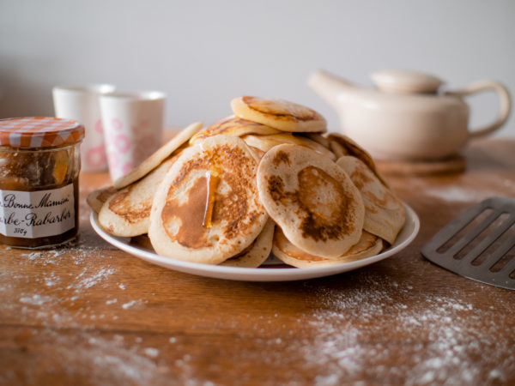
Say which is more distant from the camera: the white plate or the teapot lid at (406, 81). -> The teapot lid
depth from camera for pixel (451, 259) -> 0.581 m
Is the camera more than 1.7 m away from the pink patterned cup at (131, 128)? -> No
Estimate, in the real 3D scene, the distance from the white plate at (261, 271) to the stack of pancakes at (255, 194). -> 0.066 m
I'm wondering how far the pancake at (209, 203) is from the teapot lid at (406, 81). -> 0.431 m
